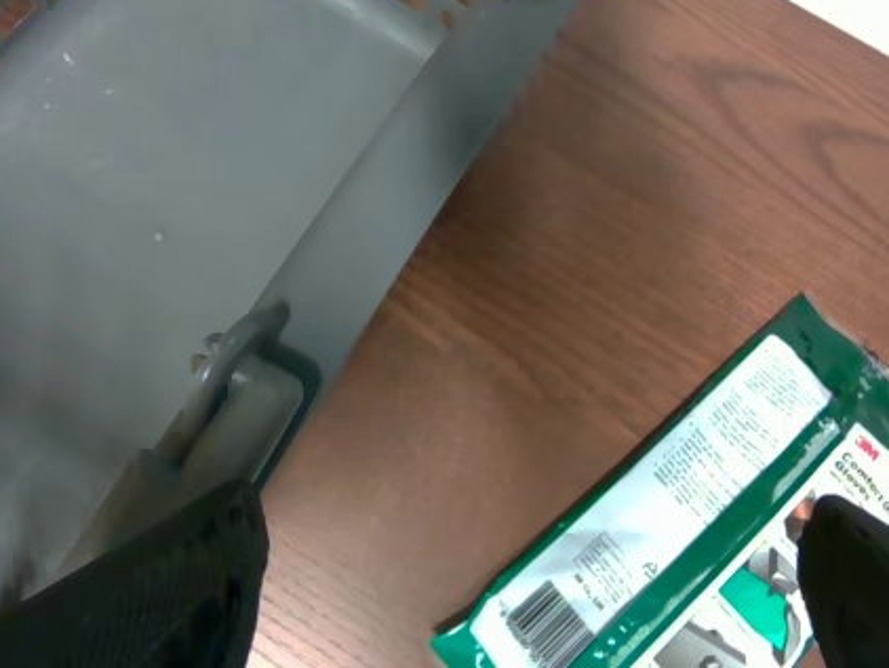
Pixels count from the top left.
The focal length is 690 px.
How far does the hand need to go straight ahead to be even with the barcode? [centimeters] 16.3
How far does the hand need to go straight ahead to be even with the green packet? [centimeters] 18.6
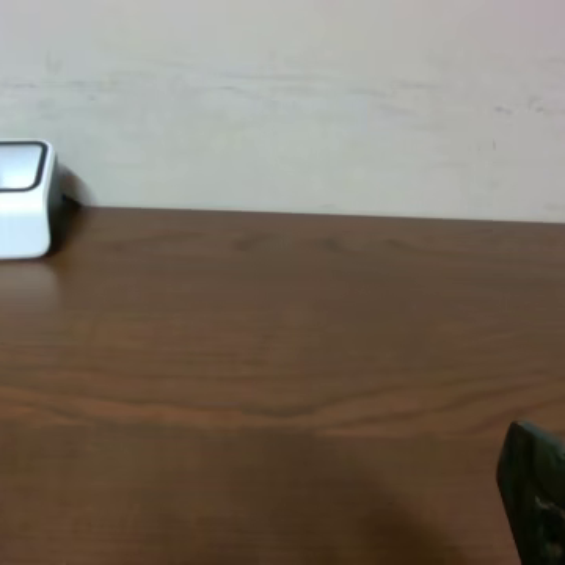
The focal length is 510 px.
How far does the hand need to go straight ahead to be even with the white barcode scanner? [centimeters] 39.1
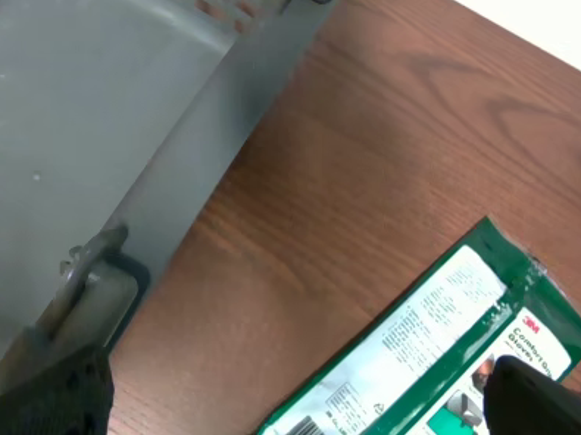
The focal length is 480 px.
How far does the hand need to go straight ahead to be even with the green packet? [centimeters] 18.2
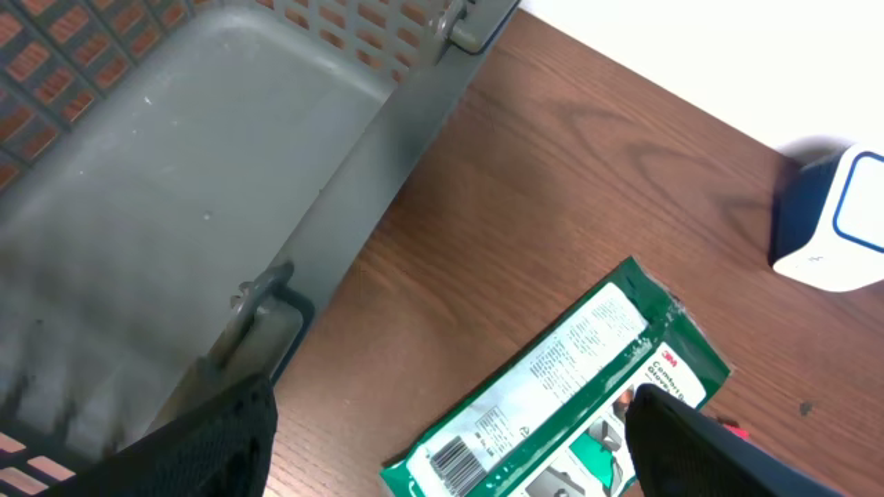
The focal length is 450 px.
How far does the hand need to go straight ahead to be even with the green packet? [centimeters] 18.1
